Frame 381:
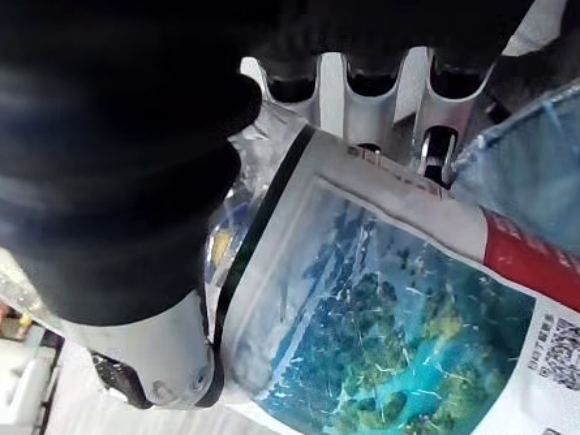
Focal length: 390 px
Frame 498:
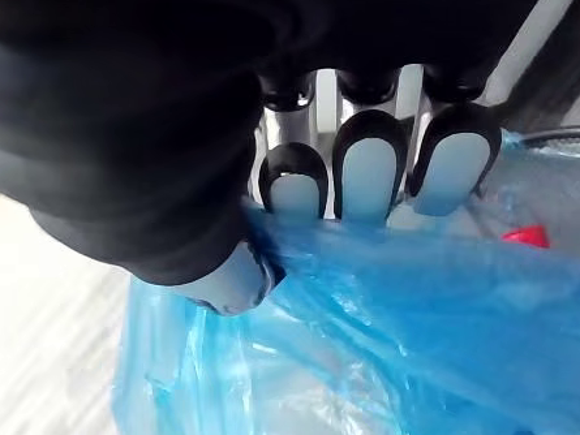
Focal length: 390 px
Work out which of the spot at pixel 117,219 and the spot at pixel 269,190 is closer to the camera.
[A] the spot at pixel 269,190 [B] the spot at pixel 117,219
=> [B]
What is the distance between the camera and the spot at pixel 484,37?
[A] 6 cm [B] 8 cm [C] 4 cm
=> [B]
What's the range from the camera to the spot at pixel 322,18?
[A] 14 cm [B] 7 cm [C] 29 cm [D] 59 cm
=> [B]
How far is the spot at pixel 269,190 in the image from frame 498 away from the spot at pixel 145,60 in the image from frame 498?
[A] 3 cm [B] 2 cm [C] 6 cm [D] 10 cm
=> [C]
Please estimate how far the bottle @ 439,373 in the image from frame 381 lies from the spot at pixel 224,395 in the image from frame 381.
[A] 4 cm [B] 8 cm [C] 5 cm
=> [C]
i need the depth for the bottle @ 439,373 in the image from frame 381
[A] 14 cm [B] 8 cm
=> [B]
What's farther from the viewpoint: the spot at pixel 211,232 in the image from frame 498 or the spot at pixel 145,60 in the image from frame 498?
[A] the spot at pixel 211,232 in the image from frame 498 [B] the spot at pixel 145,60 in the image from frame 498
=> [A]
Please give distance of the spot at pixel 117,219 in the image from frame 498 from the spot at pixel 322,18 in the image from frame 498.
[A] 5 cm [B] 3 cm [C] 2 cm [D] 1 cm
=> [A]
